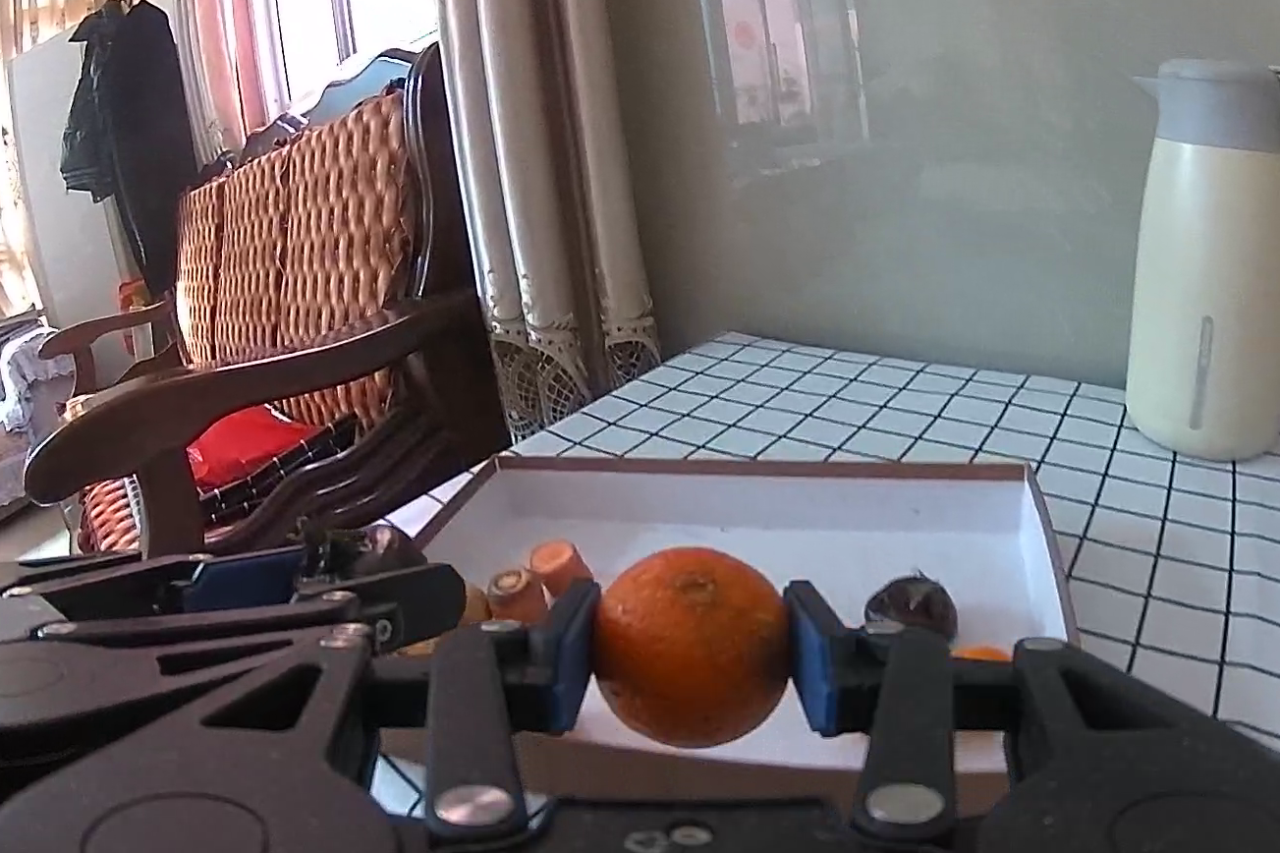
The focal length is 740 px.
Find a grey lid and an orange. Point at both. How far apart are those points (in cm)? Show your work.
Grey lid: at (1218, 103), depth ≈ 34.3 cm
Orange: at (694, 648), depth ≈ 11.3 cm
Difference across the image ≈ 40.6 cm
Depth difference = 34.3 - 11.3 = 23.0 cm
Straight-line distance = √(difference across the image² + depth difference²) = √(40.6² + 23.0²) = 46.7 cm
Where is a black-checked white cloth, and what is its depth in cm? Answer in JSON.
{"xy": [1250, 541], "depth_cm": 34.0}
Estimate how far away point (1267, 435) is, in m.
0.404
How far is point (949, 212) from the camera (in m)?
0.605
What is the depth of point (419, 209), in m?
0.856
